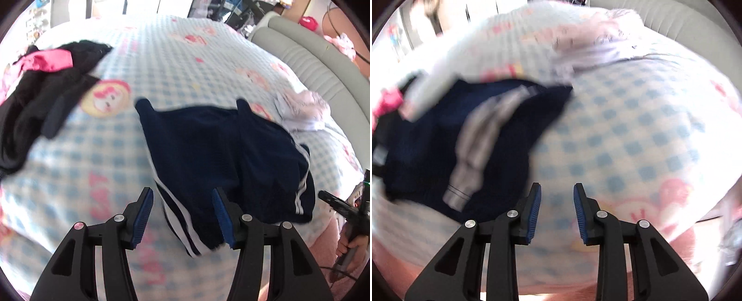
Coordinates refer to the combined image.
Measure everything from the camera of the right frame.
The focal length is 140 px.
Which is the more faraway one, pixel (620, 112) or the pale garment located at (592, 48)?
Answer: pale garment located at (592, 48)
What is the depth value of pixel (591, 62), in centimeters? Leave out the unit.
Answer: 23.3
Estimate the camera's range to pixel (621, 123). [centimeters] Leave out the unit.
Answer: 15.3
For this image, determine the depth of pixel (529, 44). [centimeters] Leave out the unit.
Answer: 36.1
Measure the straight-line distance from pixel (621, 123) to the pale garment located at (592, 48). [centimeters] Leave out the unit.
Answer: 16.9
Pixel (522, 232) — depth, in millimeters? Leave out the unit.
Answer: 67
